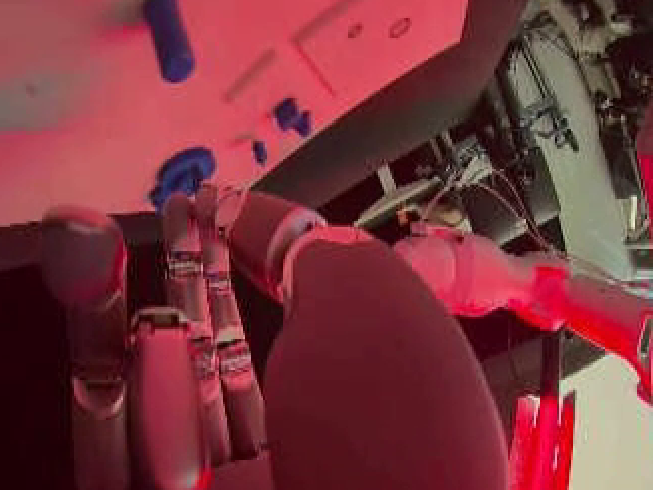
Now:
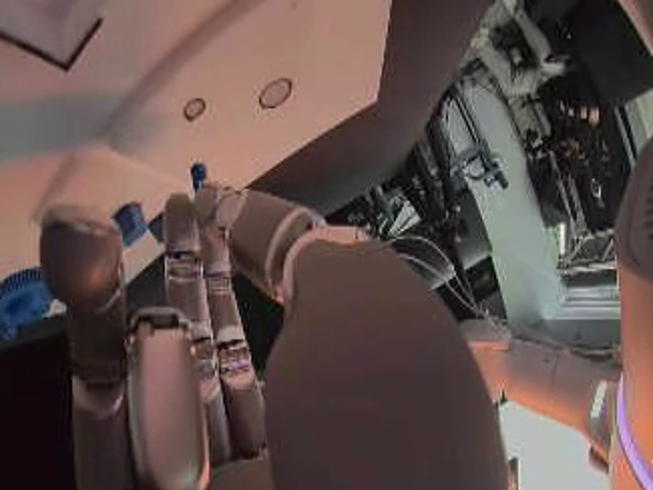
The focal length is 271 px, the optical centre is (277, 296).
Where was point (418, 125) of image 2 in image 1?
[488, 69]
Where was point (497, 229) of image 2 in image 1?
[565, 192]
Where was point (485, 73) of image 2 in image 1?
[553, 27]
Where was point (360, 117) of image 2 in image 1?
[445, 56]
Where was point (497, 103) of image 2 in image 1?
[566, 59]
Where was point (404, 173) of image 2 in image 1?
[476, 119]
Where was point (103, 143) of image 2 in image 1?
[294, 45]
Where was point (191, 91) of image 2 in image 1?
[355, 20]
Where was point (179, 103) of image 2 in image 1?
[347, 27]
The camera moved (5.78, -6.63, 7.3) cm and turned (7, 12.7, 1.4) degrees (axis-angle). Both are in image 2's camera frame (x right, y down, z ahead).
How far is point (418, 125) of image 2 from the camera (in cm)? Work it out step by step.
Match in image 1: (488, 69)
Lens distortion: too large to triangulate
Depth ≈ 34.5 cm
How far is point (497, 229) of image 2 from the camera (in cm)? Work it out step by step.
Match in image 1: (565, 192)
Lens distortion: too large to triangulate
Depth ≈ 206.1 cm
